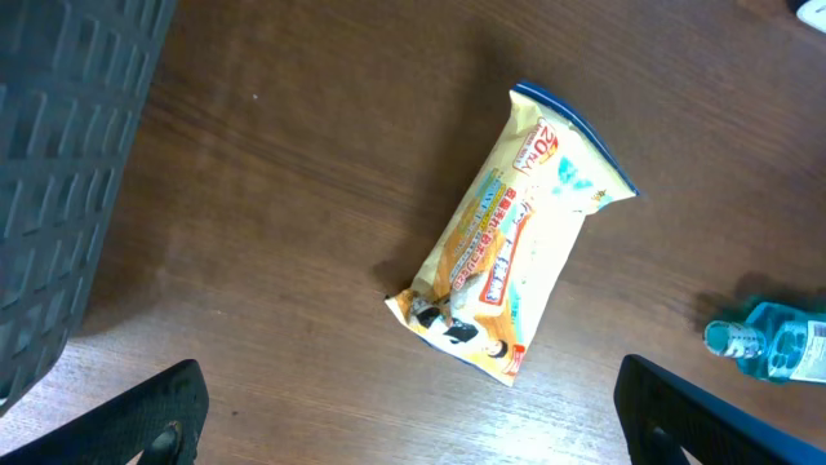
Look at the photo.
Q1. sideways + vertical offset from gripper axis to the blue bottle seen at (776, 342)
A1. 0.321 meters right, then 0.177 meters down.

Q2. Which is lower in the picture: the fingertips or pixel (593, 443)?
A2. Pixel (593, 443).

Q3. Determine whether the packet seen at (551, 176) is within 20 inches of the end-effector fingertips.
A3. Yes

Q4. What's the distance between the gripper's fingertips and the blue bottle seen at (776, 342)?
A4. 0.426 meters.

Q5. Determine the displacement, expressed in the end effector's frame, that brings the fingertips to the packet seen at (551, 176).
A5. 0.101 meters right, then 0.026 meters down, then 0.225 meters forward.

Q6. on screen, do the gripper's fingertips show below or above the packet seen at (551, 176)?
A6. Below.

